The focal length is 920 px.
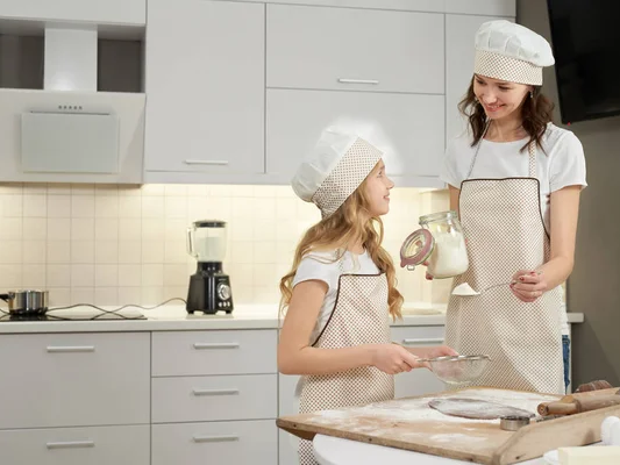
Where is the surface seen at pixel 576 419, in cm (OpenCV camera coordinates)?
(41, 29, 142)

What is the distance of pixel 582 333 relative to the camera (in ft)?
11.9

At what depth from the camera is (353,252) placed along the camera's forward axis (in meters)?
2.10

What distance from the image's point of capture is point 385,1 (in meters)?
3.89

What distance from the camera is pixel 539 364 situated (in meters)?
2.28

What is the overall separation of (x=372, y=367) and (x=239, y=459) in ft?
5.23

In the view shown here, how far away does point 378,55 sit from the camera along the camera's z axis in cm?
388

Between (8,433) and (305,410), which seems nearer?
(305,410)

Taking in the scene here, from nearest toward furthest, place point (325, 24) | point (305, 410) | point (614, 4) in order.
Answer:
point (305, 410)
point (614, 4)
point (325, 24)

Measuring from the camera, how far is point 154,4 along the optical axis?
368 centimetres

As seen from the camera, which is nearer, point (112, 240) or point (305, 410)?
point (305, 410)

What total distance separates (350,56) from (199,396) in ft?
5.00

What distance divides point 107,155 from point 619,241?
1.98 metres

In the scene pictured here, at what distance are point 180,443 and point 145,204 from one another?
1.09 metres

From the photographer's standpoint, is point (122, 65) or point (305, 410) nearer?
point (305, 410)

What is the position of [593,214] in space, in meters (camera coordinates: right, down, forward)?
(1.07, -0.07, 3.51)

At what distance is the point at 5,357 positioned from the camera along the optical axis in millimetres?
3308

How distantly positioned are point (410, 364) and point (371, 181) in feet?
1.57

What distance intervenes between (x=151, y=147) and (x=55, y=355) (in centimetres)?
90

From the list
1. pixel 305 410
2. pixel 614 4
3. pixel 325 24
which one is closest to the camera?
pixel 305 410

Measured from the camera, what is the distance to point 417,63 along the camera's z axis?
392 centimetres

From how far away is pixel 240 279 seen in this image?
13.4 feet

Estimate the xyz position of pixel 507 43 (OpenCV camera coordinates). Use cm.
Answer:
(48, -46, 226)
